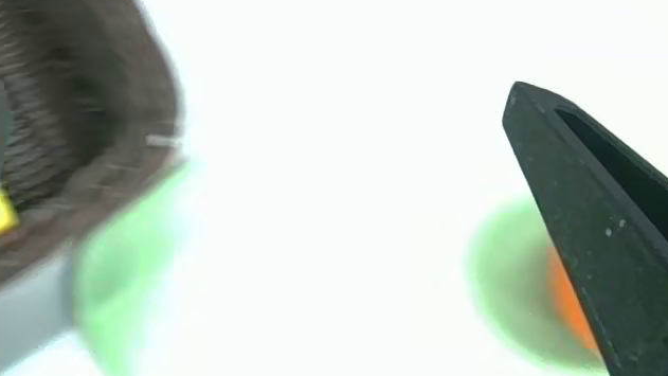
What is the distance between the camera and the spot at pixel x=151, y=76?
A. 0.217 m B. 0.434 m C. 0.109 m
A
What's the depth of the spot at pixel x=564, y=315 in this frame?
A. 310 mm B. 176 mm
A
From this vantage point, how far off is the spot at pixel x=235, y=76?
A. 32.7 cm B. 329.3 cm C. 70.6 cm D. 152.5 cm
A
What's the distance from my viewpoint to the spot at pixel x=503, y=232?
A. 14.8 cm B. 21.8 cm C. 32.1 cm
C
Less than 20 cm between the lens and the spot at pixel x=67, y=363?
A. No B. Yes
A
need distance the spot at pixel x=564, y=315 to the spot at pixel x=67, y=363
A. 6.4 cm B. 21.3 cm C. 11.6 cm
B
